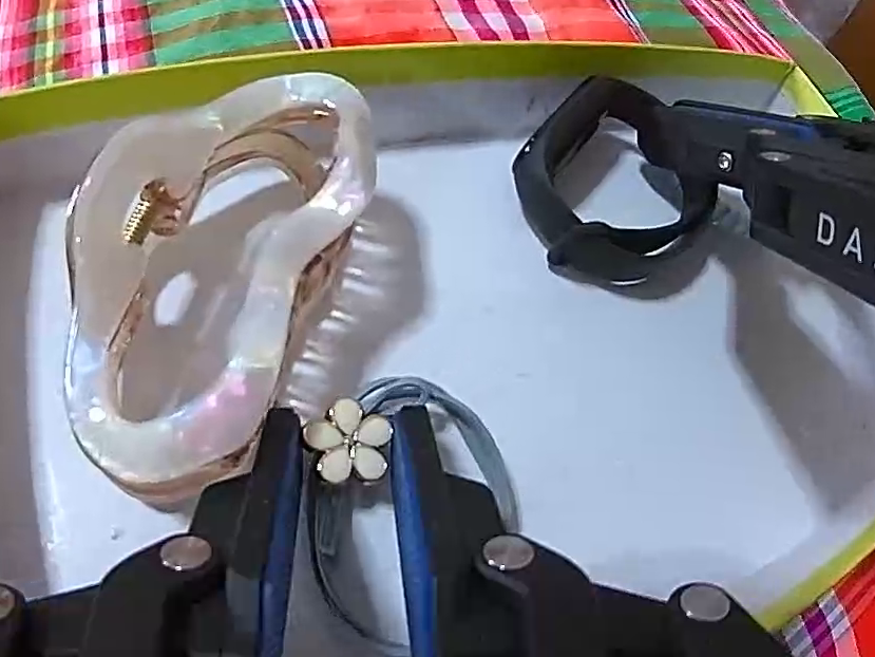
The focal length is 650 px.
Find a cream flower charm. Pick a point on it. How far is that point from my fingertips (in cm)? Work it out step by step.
Where the fingertips would meet: pixel (341, 429), depth ≈ 13.1 cm
Cream flower charm: pixel (349, 440), depth ≈ 12.1 cm
Ahead = object depth - fingertip depth = 12.1 - 13.1 = -1.0 cm
Right of the fingertips ≈ 0.2 cm
Down from the fingertips ≈ 0.0 cm
Total distance = sqrt(ahead^2 + right^2 + down^2) = sqrt((-1.0)^2 + 0.2^2 + 0.0^2) = 1.0 cm
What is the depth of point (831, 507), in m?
0.14
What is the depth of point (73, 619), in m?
0.07
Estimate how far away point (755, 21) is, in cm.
27.0
